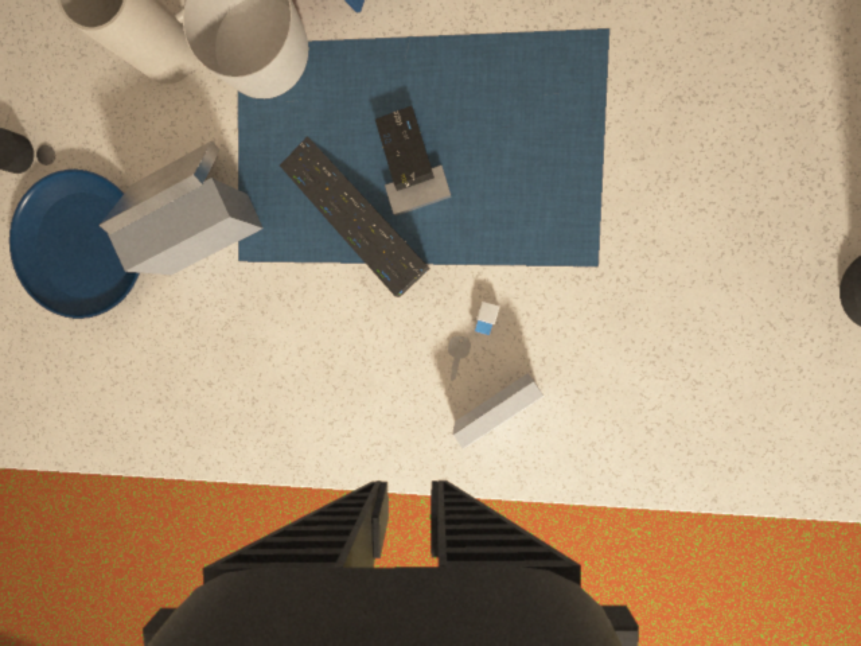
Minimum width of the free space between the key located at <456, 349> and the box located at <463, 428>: 4.1 cm
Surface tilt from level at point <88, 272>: 0 deg
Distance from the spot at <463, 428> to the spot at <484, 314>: 12.6 cm
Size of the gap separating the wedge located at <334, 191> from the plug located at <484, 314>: 7.0 cm
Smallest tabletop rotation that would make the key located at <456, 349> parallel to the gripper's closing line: 76 deg
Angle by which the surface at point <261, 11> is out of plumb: 90 deg
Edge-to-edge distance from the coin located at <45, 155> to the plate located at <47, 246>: 2.4 cm
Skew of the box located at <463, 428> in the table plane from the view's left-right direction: 35 deg
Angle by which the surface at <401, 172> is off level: 8 deg
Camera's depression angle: 83 deg
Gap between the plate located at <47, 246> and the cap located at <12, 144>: 3.3 cm
